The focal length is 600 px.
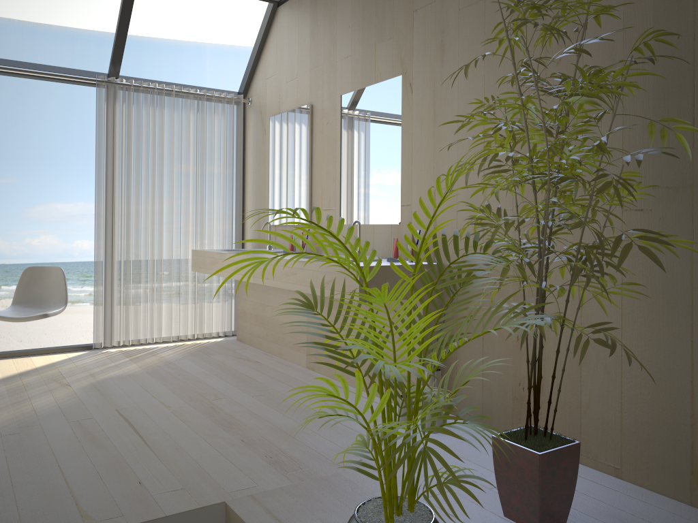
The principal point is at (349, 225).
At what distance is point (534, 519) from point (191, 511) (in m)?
1.12

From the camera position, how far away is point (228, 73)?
15.1 m

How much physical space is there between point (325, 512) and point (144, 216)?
333 cm

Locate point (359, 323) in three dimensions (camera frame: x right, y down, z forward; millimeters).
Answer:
(63, 584, 3575)

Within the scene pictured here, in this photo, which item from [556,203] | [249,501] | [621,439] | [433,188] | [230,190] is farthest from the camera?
[230,190]

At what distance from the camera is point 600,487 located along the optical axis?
224 cm

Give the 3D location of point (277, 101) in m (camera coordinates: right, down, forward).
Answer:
(-0.57, -0.99, 4.82)

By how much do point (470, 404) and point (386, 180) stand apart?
1366mm

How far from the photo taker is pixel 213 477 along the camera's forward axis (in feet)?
7.55

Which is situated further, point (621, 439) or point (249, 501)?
point (621, 439)

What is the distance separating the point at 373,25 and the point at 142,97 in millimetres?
2058

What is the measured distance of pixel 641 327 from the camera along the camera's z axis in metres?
2.26

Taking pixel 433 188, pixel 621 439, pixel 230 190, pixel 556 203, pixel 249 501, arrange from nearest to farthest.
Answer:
pixel 556 203 < pixel 249 501 < pixel 621 439 < pixel 433 188 < pixel 230 190

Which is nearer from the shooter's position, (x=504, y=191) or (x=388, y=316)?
(x=388, y=316)

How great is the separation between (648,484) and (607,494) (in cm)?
18

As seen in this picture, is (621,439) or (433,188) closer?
(621,439)

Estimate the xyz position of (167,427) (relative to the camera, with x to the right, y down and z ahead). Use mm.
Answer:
(-864, 962, 2870)

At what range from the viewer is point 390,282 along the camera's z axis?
2.98 m

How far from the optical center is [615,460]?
7.67ft

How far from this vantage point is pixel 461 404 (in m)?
3.04

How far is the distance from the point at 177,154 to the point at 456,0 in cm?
272

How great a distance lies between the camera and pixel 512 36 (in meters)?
2.79

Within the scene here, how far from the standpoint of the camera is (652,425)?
2216 mm
